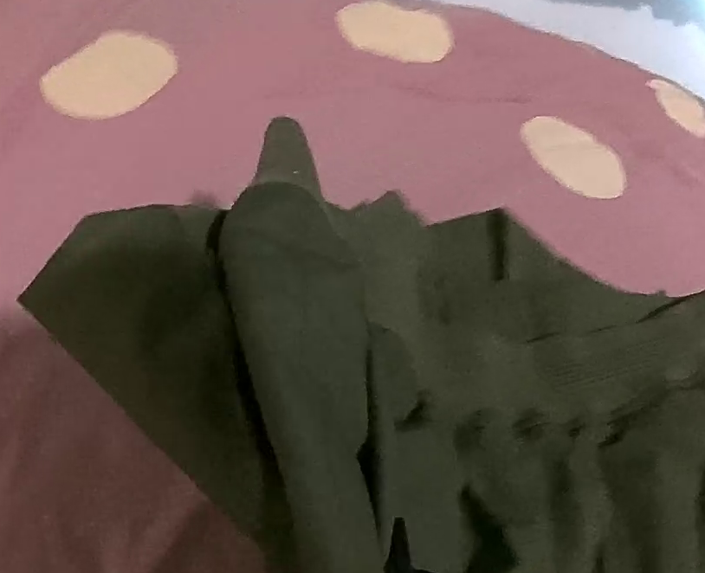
[request] Please tell me whether pixel <287, 29> or pixel <597, 385> is farther from the camera.
[reply] pixel <287, 29>
[request] depth from camera for the olive garment seen at <535, 387>
Use cm. Digits only.
[reply] 27.6
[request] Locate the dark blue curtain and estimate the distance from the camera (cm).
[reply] not in the image
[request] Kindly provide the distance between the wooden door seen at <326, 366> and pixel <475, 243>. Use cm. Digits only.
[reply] not found
